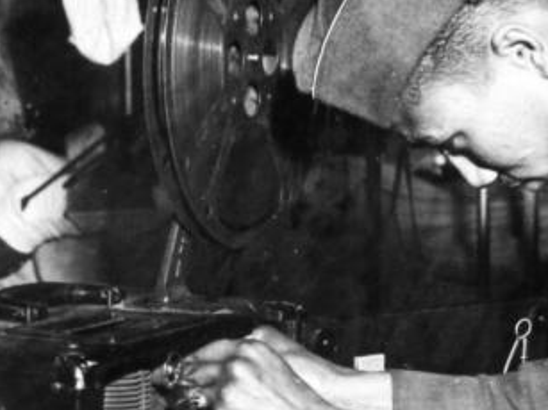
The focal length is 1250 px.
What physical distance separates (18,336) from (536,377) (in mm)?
1017

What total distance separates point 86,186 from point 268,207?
80.6 inches

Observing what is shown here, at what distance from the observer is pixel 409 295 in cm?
576

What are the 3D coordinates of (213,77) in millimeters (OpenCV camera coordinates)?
(-125, -264, 2588)

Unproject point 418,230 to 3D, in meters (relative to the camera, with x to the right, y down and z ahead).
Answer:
(0.77, 0.14, 6.63)

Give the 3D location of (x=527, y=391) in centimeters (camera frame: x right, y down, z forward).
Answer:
(50, 37, 246)

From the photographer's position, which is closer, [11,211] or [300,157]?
[300,157]

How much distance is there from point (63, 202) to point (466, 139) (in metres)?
2.67

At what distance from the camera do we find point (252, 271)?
3543mm

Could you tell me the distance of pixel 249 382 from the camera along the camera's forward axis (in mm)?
2085

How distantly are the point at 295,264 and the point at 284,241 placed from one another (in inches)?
14.6

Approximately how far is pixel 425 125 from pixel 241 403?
0.54 meters

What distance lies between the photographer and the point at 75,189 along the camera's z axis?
4795 mm

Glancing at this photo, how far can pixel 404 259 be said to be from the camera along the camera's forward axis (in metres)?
6.28

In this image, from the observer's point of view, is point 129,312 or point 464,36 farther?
point 129,312

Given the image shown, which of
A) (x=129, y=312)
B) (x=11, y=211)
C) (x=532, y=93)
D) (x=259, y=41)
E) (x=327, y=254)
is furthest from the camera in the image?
(x=327, y=254)

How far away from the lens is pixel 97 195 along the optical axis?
4942 millimetres

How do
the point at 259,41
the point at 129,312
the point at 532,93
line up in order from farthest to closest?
the point at 259,41
the point at 129,312
the point at 532,93

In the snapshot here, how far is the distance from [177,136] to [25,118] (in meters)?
4.71

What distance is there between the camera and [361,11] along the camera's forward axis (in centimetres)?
200

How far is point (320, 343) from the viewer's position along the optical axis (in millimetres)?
2677

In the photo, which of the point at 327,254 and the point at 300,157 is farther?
the point at 327,254

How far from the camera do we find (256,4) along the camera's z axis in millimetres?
2831
